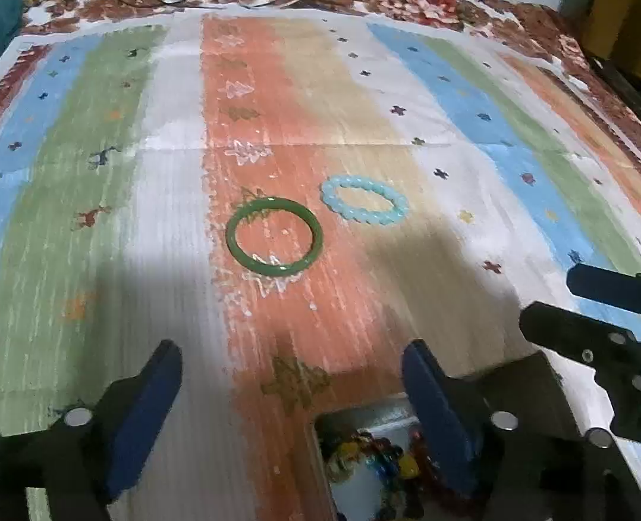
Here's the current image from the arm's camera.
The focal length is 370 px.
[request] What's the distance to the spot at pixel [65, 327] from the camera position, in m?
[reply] It's about 0.197 meters away.
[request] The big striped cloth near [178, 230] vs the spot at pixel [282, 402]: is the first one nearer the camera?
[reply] No.
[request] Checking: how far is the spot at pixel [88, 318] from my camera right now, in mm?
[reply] 206 millimeters, roughly.
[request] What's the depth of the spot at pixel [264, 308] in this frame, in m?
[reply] Roughly 0.237 meters from the viewpoint.
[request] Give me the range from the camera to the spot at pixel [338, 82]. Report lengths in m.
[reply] The depth is 0.445 meters.
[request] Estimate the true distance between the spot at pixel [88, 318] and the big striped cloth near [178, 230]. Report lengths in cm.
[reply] Looks like 9.5 centimeters.
